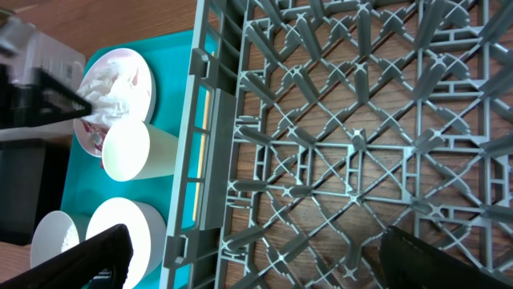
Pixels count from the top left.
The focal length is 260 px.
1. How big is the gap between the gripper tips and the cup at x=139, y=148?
From the fingertips, the distance to the cup at x=139, y=148 comes to 24.5 cm.
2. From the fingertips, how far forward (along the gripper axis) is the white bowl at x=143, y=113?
The approach depth from the fingertips to the white bowl at x=143, y=113 is about 32.5 cm.
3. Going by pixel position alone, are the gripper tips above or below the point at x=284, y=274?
In the photo, the gripper tips are above the point at x=284, y=274.
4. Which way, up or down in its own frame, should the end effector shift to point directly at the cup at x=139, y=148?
To aim directly at the cup at x=139, y=148, the end effector must shift, in its own frame, down.
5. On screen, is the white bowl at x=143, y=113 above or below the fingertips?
In the 2D image, the white bowl at x=143, y=113 is above the fingertips.
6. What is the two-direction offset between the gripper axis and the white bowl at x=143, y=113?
To line the gripper up with the white bowl at x=143, y=113 in its own frame, it should move 18.0 cm left and 5.8 cm down.
